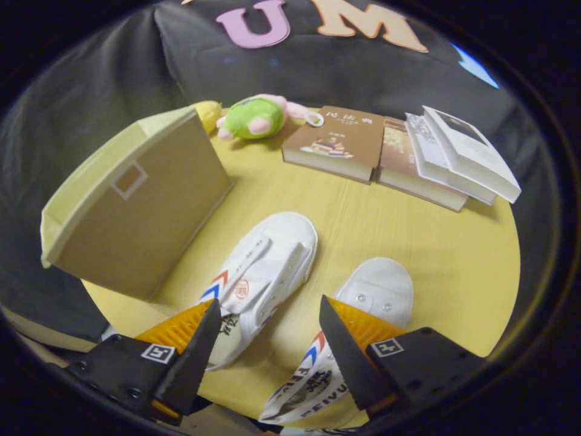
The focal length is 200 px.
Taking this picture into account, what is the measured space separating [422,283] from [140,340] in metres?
0.29

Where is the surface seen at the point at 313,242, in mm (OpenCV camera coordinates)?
(26, 31, 220)

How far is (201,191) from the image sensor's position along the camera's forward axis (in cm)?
27.8

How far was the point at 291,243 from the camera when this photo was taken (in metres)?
0.20

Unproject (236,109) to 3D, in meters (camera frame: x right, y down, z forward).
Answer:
(-0.111, -0.276, 0.363)

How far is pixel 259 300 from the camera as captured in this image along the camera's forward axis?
6.25 inches

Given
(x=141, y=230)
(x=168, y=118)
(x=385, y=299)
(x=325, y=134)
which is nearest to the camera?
(x=385, y=299)

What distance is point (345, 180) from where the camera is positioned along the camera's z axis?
1.062 feet

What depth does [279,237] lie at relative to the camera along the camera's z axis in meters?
0.21

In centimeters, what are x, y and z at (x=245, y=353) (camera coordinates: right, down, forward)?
(-4.9, 18.6, 17.9)

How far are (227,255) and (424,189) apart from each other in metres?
0.33

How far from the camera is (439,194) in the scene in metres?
0.26

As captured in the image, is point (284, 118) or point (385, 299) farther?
point (284, 118)

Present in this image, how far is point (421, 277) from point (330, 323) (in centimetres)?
16.8

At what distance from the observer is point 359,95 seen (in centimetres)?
53.3

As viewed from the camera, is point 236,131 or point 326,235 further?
point 236,131

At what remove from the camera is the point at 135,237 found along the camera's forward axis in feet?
0.60

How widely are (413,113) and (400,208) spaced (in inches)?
20.09

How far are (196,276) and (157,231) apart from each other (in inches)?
3.64

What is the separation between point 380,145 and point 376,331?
350mm

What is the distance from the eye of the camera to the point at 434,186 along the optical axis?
25.9 centimetres

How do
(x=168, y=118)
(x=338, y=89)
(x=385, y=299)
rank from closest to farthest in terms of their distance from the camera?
(x=385, y=299) → (x=168, y=118) → (x=338, y=89)

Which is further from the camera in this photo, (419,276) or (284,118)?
(284,118)
